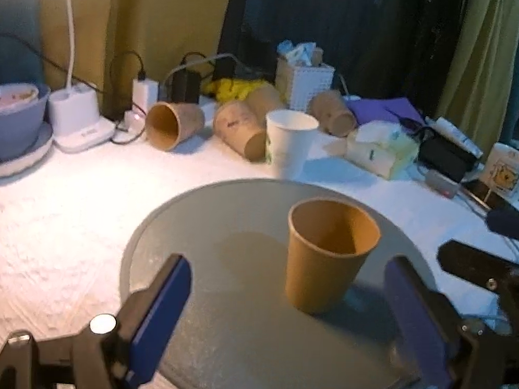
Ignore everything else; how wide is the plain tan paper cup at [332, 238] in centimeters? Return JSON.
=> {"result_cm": 5.7}
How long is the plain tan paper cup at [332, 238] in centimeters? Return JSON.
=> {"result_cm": 8.9}
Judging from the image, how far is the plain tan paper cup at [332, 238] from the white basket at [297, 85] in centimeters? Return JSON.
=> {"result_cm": 42.5}
